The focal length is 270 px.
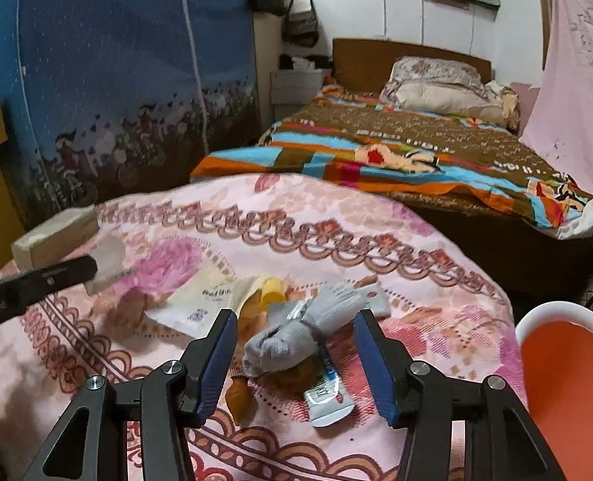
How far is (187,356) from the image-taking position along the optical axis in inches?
3.20

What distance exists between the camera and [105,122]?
26.15 inches

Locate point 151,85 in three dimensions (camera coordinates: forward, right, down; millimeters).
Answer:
(796, -542, -587)

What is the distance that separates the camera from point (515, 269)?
510mm

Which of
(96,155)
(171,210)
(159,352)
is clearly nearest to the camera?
(159,352)

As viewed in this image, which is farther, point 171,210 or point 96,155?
point 96,155

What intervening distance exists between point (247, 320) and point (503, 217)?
1.913 feet

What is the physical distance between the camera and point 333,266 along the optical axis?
190mm

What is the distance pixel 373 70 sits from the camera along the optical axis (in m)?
1.924

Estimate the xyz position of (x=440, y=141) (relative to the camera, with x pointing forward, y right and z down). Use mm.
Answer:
(941, 583, -401)

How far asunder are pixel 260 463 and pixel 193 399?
0.060 metres

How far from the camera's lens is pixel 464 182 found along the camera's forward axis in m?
0.523

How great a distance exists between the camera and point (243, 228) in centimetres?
22.5

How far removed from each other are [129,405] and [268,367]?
0.068 meters

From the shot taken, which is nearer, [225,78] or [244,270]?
[244,270]

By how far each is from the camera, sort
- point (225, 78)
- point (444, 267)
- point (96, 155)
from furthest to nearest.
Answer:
point (225, 78), point (96, 155), point (444, 267)

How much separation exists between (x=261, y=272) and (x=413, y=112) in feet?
5.479

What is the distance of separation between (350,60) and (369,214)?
231.9cm

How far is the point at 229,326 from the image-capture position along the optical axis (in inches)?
4.16

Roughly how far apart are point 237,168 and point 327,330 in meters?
0.515

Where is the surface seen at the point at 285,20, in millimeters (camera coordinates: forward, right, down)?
(1829, -85, -1952)

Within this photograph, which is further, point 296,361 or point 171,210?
point 171,210

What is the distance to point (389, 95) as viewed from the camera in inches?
66.24
